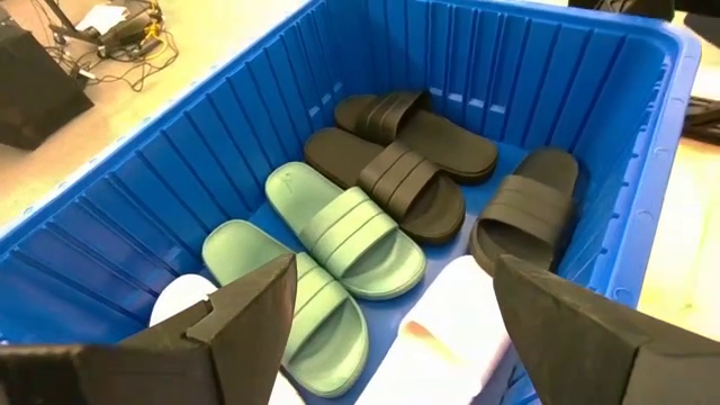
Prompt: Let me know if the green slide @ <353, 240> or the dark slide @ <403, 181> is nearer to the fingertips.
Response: Of the green slide @ <353, 240> and the dark slide @ <403, 181>, the one closer to the gripper's fingertips is the green slide.

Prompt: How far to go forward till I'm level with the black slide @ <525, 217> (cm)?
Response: Counting only the direction the gripper points, the black slide @ <525, 217> is ahead of the jaw tips by 27.2 centimeters.

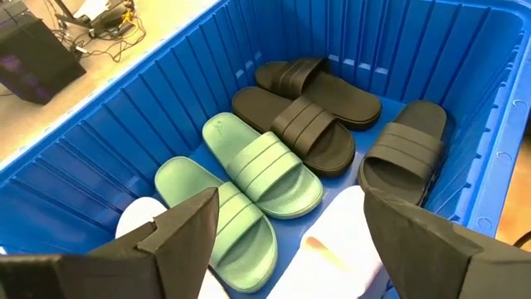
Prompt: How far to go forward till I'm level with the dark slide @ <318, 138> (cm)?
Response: Counting only the direction the gripper points, the dark slide @ <318, 138> is ahead of the jaw tips by 32.6 centimeters.

